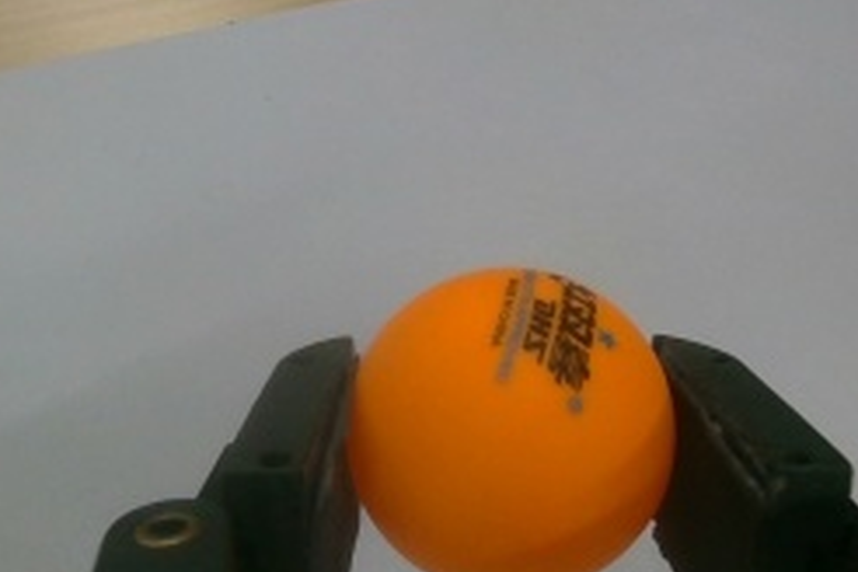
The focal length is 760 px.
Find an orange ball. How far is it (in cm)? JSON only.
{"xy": [514, 413], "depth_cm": 7.0}
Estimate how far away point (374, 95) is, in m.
0.29
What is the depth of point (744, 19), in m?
0.37
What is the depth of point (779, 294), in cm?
26.8
